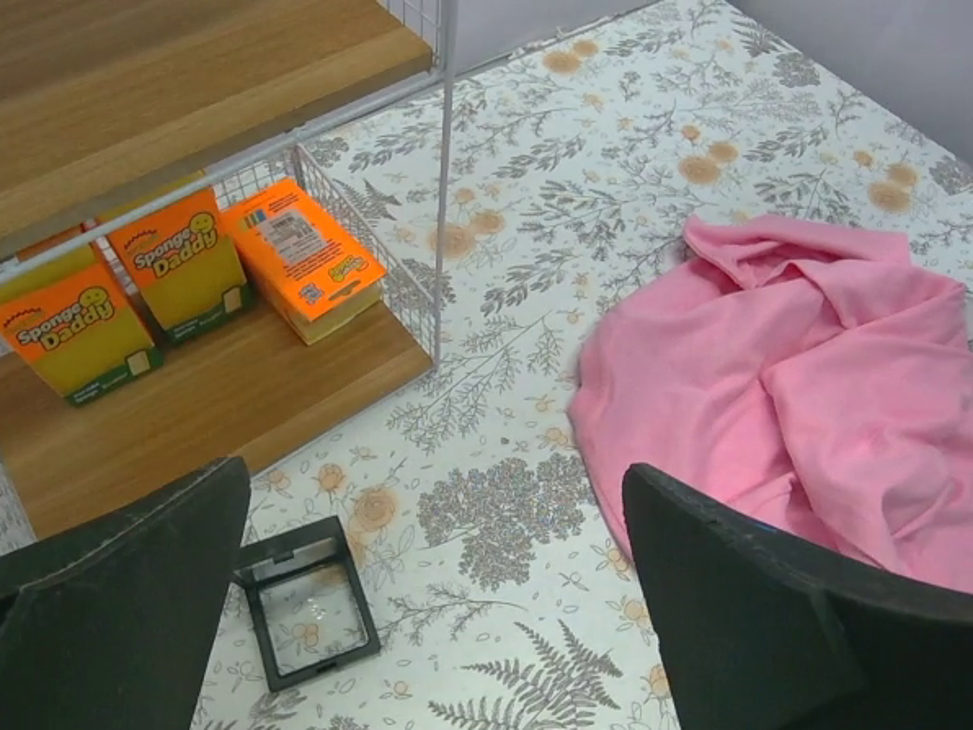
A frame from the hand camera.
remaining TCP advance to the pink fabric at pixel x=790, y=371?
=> 24.8 cm
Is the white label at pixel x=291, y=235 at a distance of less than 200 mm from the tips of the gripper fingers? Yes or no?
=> no
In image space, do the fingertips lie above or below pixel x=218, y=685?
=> above
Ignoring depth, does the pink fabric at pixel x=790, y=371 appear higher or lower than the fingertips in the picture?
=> higher
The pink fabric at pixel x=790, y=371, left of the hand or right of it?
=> right
